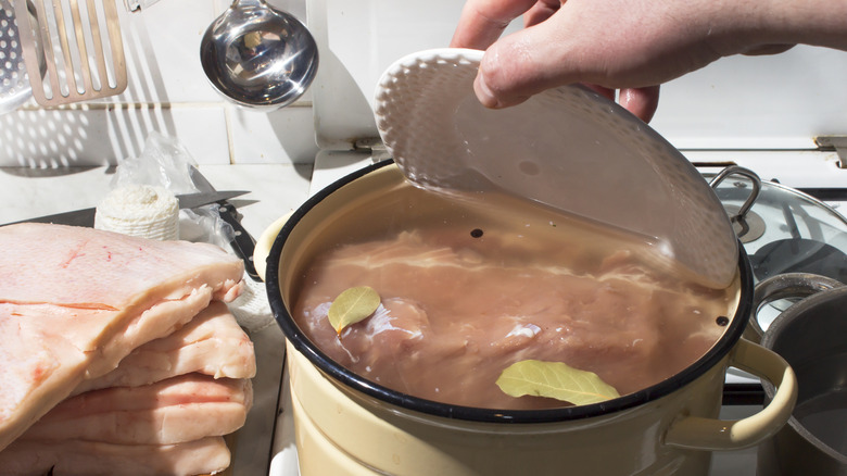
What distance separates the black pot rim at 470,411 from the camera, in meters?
The black pot rim at 470,411 appears at a camera distance of 0.509 m.
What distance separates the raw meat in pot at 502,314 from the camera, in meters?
The raw meat in pot at 502,314 appears at a camera distance of 0.642 m.
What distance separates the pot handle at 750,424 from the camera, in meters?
The pot handle at 750,424 appears at a camera distance of 0.542 m.
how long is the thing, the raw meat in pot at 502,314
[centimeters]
Based on the photo, the length of the raw meat in pot at 502,314 is estimated at 23.5 cm.
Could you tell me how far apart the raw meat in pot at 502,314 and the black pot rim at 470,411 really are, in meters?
The distance separating the raw meat in pot at 502,314 and the black pot rim at 470,411 is roughly 0.140 m.
